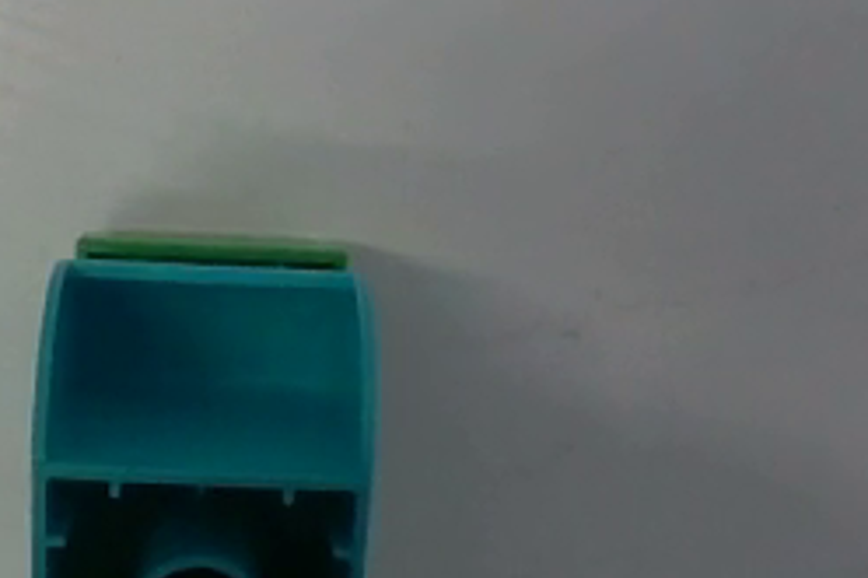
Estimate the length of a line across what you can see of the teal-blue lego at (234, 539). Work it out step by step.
Actual size ≈ 3.1 cm
Endpoints: (34, 529), (366, 546)
Size in the image = √((366 - 34)² + (546 - 529)²) = 332 px
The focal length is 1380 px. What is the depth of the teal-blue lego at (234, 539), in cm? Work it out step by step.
Depth = focal length · actual size / size in the image = 1380 · 3.1 / 332 = 12.9 cm
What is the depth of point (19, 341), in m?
0.17
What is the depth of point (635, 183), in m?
0.17
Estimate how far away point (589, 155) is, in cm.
16.9
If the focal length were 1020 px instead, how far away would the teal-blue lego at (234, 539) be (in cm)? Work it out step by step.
Depth = focal length · actual size / size in the image = 1020 · 3.1 / 332 = 9.5 cm
